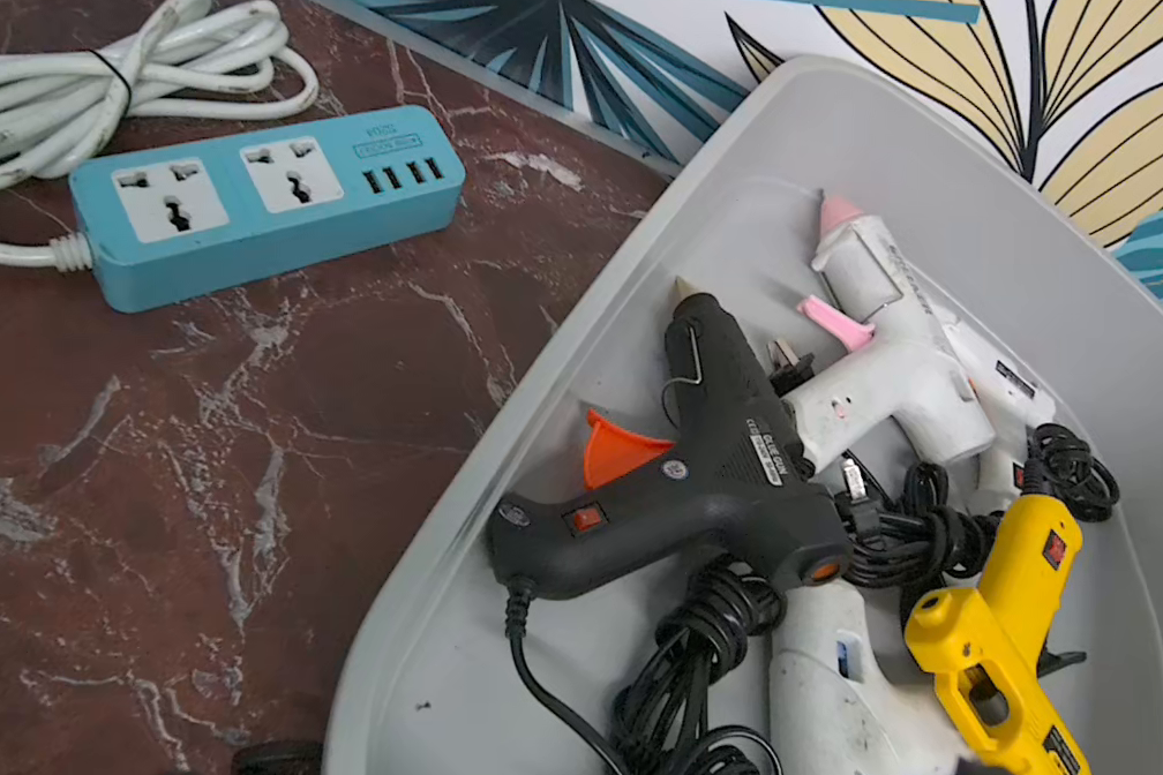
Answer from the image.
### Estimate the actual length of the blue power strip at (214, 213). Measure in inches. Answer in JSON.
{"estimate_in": 6}

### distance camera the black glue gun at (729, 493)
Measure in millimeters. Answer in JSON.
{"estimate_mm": 311}

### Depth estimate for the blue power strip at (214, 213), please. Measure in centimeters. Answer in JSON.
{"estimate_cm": 31}

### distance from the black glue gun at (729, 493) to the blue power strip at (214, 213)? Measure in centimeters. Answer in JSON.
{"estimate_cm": 23}

